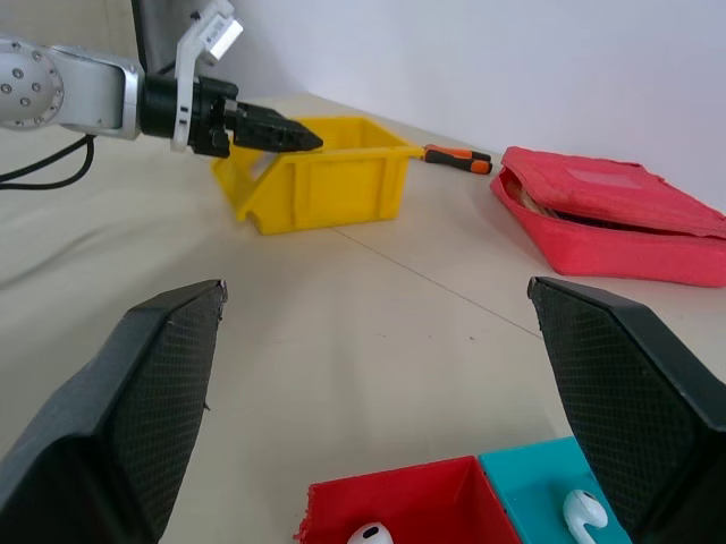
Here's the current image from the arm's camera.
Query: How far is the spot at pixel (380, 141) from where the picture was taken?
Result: Somewhere near 498 mm.
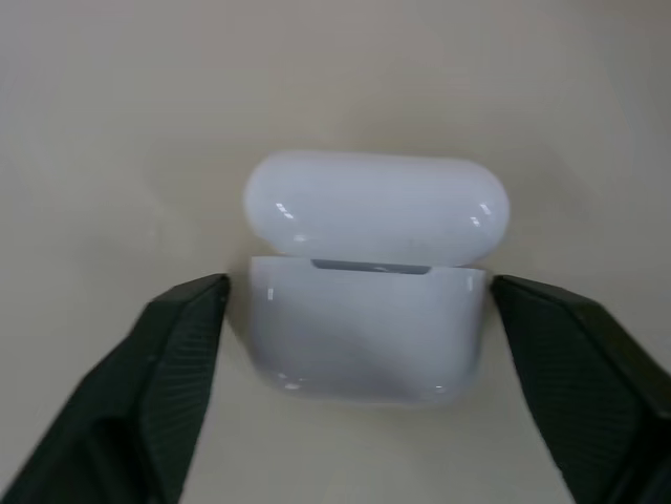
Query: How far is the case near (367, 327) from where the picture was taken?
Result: Somewhere near 83 mm.
